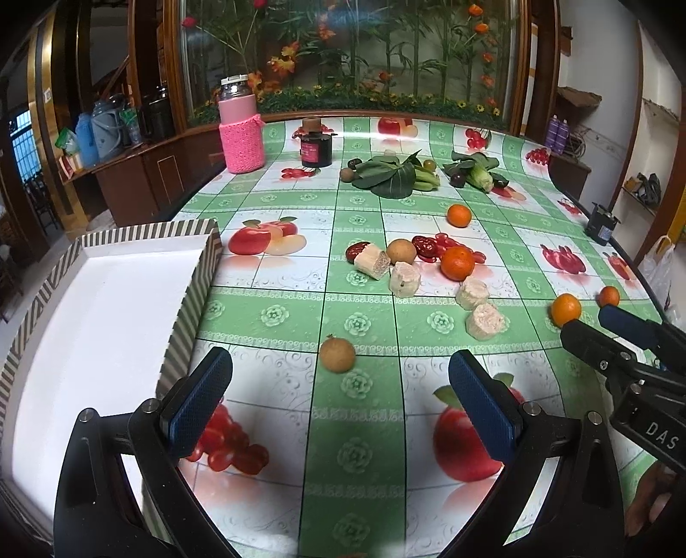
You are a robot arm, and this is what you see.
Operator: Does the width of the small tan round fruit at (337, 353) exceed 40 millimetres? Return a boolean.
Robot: false
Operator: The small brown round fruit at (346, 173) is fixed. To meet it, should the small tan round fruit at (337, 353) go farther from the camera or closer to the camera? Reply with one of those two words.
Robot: farther
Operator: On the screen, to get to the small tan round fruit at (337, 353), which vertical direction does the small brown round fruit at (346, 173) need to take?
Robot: down
